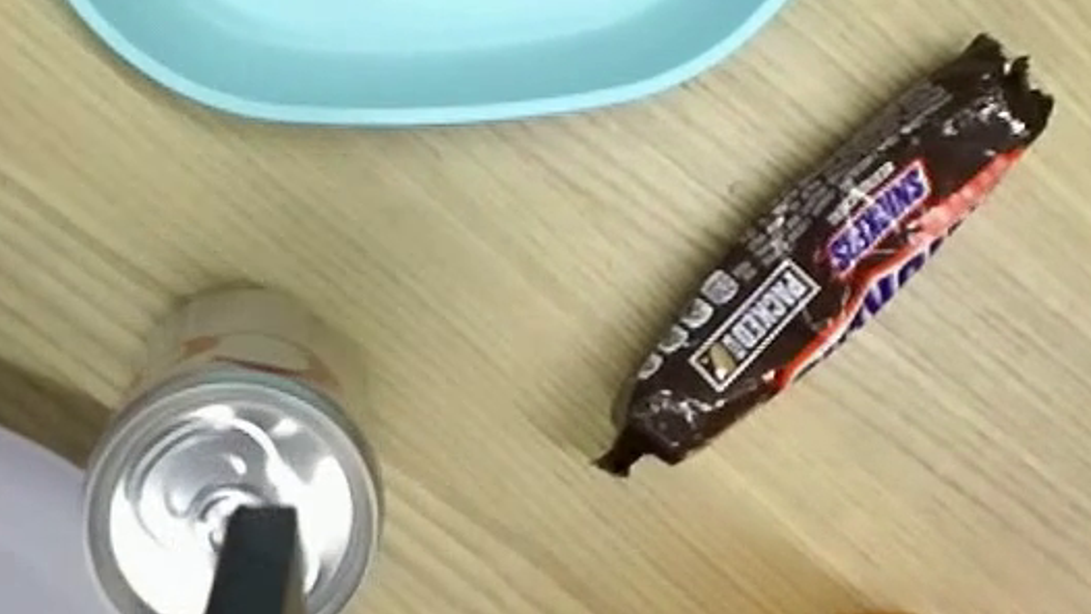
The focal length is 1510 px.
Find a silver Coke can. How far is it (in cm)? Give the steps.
Pixel: (233, 436)
Opposite edges: (85, 481), (365, 449)
Apparent span = √((365 - 85)² + (481 - 449)²) = 282 px
Physical span ≈ 5.1 cm
Distance from the camera = focal length × physical span / apparent span = 1510 × 5.1 / 282 = 27.3 cm
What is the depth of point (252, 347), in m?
0.295
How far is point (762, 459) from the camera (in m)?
0.396
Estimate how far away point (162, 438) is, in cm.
27.4
